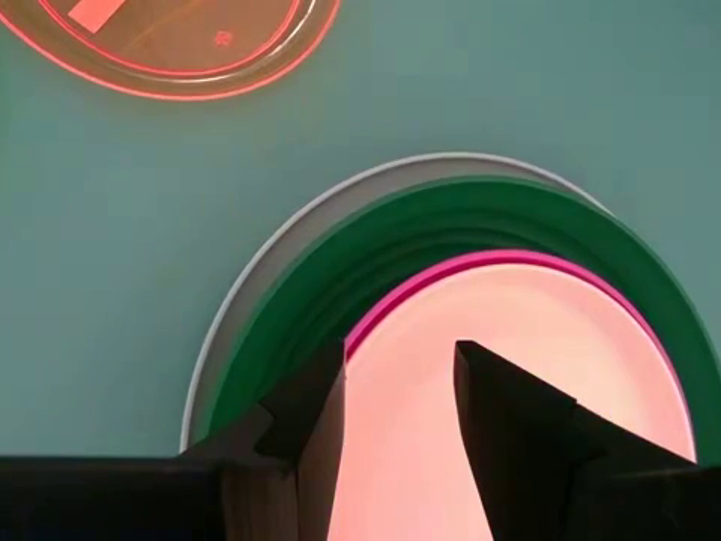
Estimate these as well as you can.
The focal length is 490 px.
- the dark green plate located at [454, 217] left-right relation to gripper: right
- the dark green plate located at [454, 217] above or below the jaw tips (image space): above
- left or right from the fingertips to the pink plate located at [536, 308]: right
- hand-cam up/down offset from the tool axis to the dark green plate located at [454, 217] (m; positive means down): -0.007
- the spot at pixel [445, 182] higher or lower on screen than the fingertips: higher
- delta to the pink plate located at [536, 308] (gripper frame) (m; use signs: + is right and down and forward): [0.071, 0.032, 0.101]
